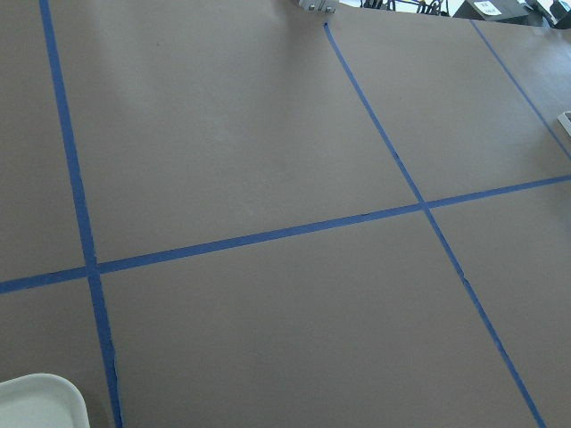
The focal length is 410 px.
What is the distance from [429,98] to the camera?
2.213 ft

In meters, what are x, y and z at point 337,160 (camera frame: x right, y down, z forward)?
(0.066, -0.071, 0.530)

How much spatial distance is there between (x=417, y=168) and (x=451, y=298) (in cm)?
18.8

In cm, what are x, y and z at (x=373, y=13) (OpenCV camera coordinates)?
(15.7, -36.4, 74.4)

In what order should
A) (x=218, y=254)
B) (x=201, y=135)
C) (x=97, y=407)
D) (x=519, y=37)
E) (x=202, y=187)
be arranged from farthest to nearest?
(x=519, y=37)
(x=201, y=135)
(x=202, y=187)
(x=218, y=254)
(x=97, y=407)

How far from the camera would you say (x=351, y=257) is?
46.3 cm

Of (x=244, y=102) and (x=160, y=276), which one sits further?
(x=244, y=102)

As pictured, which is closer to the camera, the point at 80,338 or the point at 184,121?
the point at 80,338

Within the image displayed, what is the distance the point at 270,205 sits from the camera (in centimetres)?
45.9

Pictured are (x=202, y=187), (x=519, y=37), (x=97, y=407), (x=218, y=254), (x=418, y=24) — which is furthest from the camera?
(x=519, y=37)

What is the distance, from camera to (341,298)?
17.03 inches

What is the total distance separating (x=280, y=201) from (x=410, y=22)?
1.719 feet

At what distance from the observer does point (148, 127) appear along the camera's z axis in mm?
453

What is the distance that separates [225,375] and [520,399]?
32.7cm

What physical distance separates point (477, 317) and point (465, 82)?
0.451 m

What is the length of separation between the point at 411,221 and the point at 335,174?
4.49 inches

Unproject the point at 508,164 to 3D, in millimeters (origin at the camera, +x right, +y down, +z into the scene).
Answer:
(355, -83, 662)

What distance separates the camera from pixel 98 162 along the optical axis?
411 mm

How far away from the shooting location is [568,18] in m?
1.167

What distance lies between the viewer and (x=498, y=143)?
680 mm

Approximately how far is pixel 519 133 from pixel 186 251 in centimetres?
62.2

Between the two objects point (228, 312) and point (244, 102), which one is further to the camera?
point (244, 102)

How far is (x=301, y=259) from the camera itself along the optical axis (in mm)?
438
